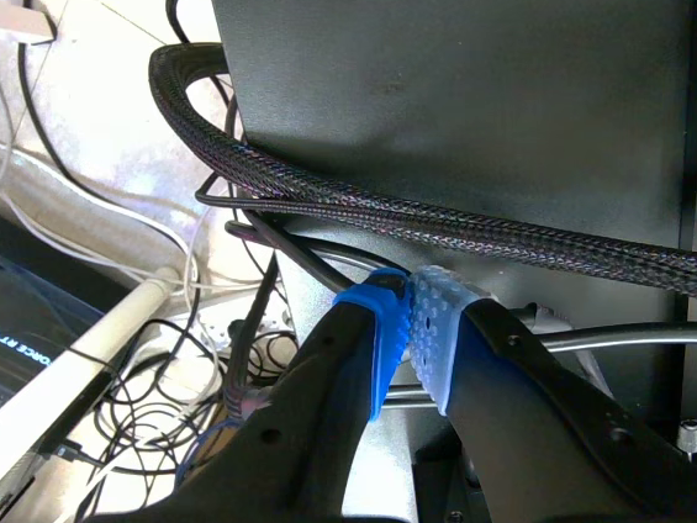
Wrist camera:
depth of the black housing at column 466, row 73:
154mm
depth to the point at column 612, row 365:
199mm
depth reading for the point at column 144, row 186:
949mm
depth margin the point at column 656, row 230 over the point at column 437, row 1:
26mm
distance from camera to the point at column 540, row 33:
148mm
the point at column 644, row 79 distance from lens:
152mm
